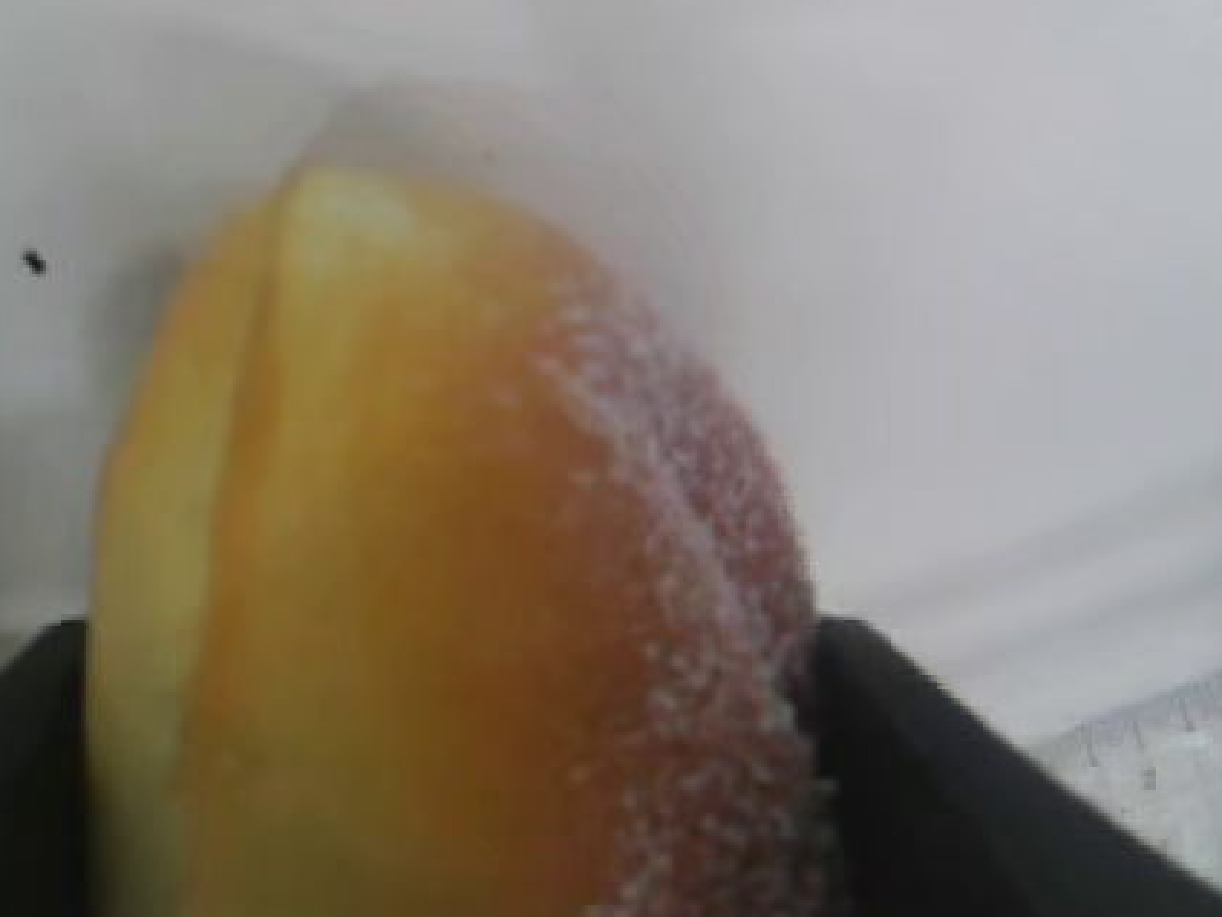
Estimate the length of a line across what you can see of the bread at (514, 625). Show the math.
Real span ≈ 5.1 cm
Edges: (93, 625), (811, 625)
Span in the image = 811 - 93 = 718 px
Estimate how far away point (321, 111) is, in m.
0.12
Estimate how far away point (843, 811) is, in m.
0.10
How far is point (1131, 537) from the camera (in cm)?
15.1
